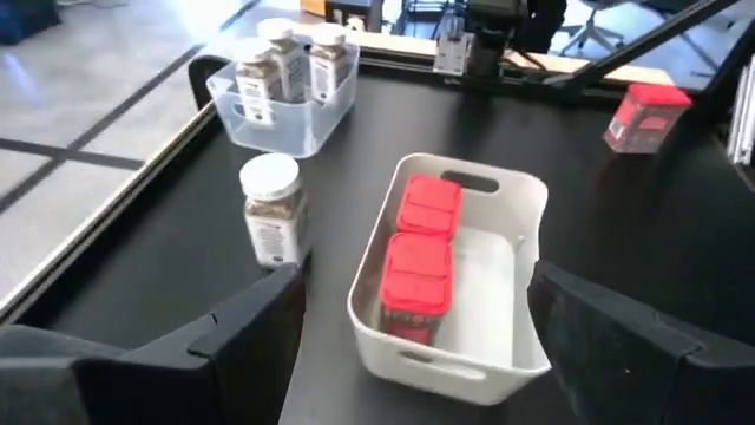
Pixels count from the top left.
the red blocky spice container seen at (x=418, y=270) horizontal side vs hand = right
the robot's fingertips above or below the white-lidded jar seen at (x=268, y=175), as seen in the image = below
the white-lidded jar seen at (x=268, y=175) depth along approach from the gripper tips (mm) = 193
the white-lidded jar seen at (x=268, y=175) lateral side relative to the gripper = left
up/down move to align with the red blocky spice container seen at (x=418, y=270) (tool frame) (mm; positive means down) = 72
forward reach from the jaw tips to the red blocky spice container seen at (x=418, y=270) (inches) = 5.6
